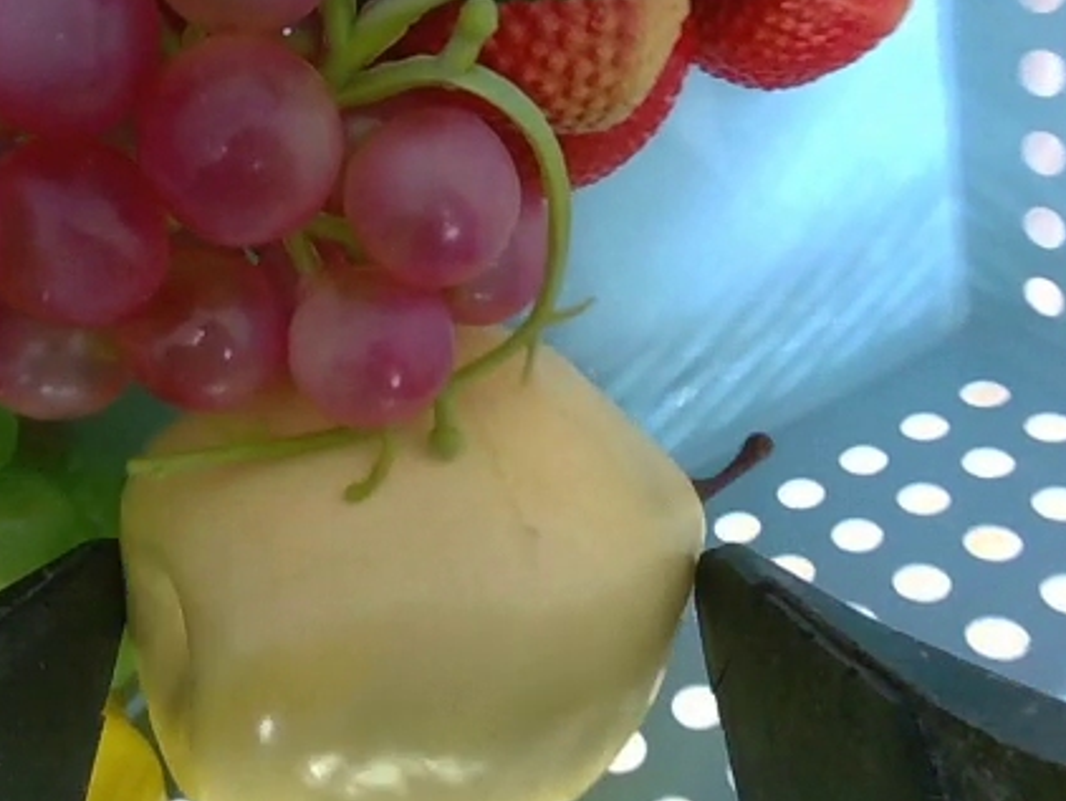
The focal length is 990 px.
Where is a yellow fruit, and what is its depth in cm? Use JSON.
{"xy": [400, 675], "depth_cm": 11.4}
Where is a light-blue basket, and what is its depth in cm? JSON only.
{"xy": [915, 266], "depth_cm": 20.8}
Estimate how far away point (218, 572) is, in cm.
11.6
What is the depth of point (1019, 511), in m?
0.172
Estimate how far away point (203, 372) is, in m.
0.104
